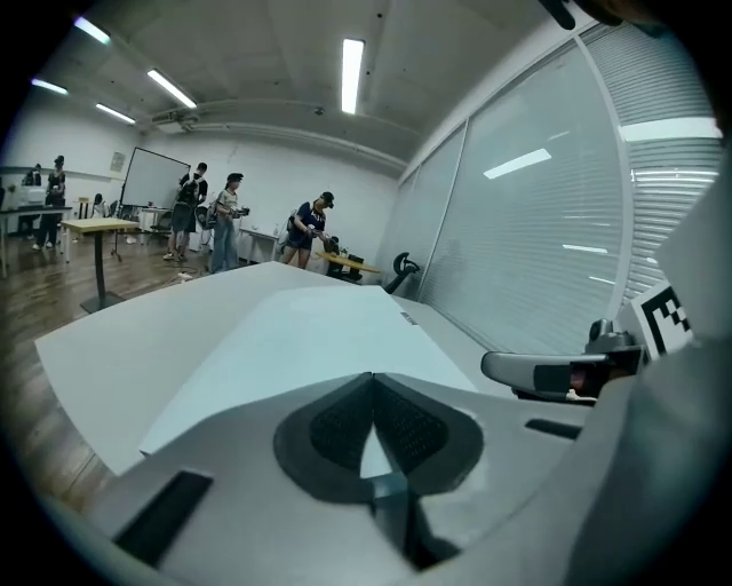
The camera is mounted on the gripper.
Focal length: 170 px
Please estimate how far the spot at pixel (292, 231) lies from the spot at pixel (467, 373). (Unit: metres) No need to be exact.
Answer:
Around 2.63 metres, point to point.
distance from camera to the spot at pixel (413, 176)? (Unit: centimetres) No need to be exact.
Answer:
Estimated at 236 centimetres.
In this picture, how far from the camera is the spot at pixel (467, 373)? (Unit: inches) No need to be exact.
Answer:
Somewhere near 15 inches.
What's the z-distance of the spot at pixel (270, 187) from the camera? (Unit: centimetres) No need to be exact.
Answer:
Roughly 298 centimetres from the viewpoint.
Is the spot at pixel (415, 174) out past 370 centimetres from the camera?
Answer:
no
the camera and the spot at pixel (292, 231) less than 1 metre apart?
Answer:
no
